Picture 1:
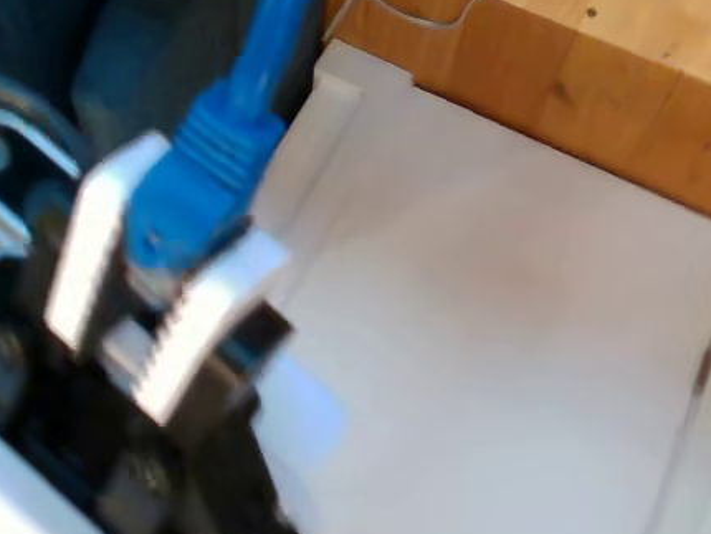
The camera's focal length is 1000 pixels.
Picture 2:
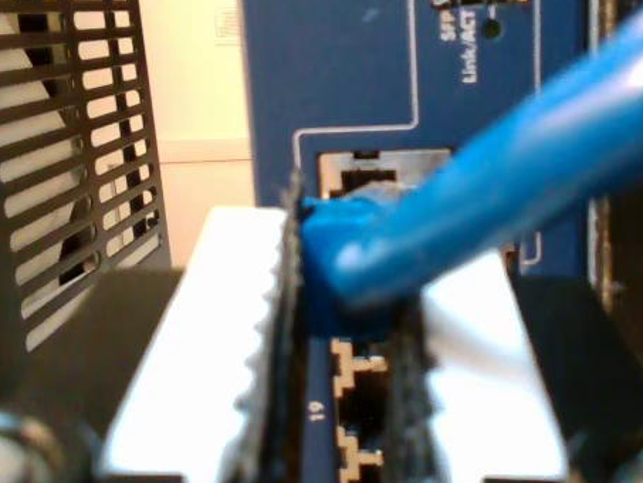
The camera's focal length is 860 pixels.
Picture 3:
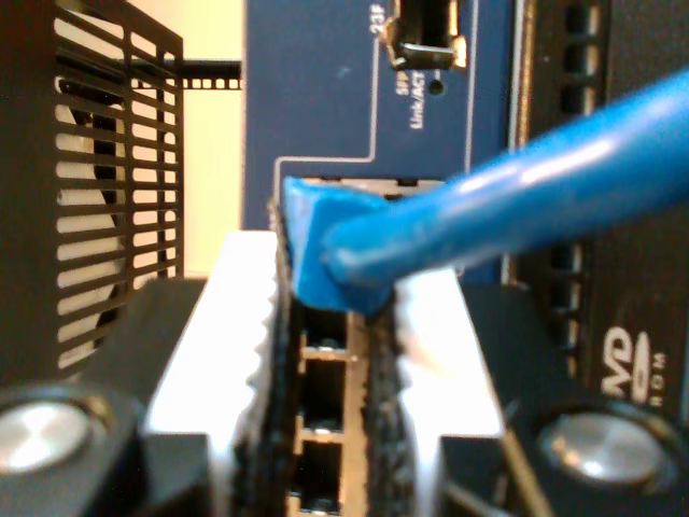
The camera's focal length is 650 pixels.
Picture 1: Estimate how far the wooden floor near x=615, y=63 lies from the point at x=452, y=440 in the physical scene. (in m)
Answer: 0.78 metres
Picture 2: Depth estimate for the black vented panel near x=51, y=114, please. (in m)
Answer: 0.42 metres
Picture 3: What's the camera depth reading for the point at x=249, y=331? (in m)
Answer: 0.08 metres
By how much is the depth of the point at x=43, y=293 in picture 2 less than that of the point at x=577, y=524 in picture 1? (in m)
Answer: 1.31 metres
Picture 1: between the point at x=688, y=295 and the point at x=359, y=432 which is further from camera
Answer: the point at x=688, y=295
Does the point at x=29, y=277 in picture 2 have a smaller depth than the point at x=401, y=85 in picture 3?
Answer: no
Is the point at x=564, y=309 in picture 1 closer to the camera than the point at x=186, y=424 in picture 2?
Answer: no
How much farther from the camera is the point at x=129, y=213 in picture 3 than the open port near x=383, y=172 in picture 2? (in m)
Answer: 0.33 metres
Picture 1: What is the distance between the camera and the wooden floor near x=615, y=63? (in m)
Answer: 1.92 metres
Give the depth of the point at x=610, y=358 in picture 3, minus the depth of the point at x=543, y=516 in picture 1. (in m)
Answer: -1.61 metres
